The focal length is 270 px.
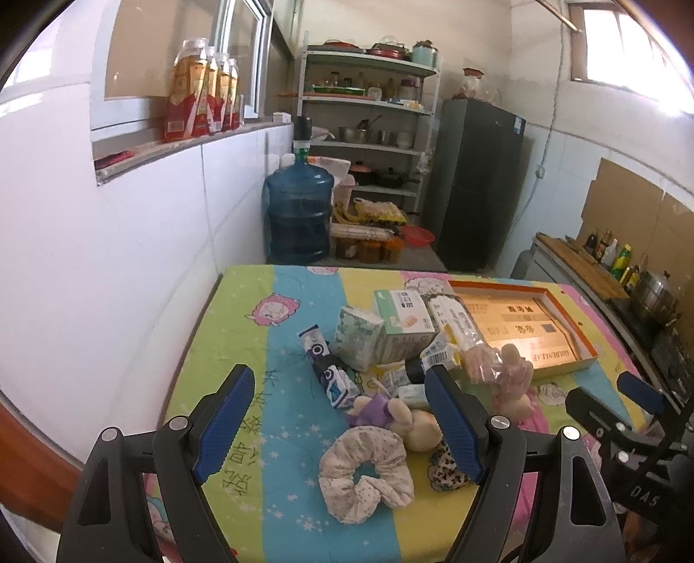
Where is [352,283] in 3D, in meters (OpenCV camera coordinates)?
(0.019, -0.025, 0.508)

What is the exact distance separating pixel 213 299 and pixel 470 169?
6.514ft

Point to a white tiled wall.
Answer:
(109, 260)

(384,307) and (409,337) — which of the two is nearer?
(409,337)

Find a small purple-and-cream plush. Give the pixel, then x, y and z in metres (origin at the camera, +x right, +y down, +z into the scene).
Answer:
[391,413], at (0.048, 0.116, 0.246)

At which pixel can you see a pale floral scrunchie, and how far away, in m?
(367, 469), 0.241 m

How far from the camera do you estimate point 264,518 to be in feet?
0.607

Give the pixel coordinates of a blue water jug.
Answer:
(299,216)

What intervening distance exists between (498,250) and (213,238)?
2.431 metres

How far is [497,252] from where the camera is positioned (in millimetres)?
2185

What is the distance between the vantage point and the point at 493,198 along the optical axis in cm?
185.0

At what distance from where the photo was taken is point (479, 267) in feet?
7.388

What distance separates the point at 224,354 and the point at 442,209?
2039 millimetres

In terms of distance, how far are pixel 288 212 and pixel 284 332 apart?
0.719 m

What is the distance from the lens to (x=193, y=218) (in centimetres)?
38.3

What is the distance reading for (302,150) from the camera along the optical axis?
89.1cm

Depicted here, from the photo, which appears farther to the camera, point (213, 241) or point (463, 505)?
point (213, 241)

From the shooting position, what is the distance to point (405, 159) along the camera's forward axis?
2.080m

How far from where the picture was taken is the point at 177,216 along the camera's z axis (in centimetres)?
32.5

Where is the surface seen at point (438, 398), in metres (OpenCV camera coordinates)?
(0.039, 0.041, 0.098)
